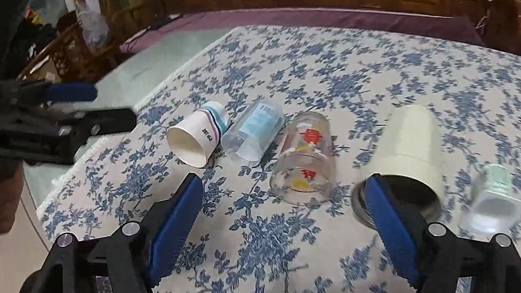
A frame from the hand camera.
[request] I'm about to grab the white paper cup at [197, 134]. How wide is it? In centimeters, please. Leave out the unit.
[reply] 5.9
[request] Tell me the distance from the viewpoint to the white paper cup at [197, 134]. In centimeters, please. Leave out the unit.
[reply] 31.5
